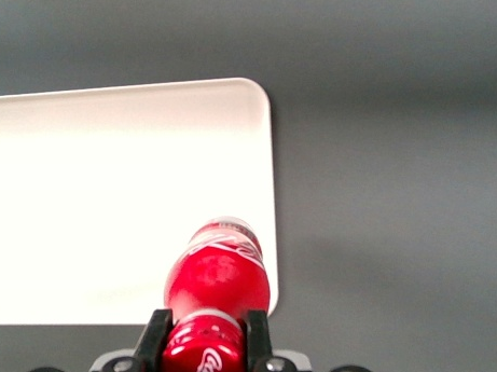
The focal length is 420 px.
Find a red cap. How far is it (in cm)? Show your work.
Position in the image: (205, 361)
Edges: (162, 364), (245, 364)
Size in pixels = 245 − 162 = 83 px
Real size ≈ 2.3 cm
Depth = focal length × real size ÷ size in pixels = 420 × 2.3 ÷ 83 = 11.6 cm
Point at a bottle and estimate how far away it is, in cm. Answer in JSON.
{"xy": [217, 281], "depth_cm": 15.1}
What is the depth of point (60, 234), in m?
0.475
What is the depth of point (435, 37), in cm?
44.0
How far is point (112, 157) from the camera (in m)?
0.471
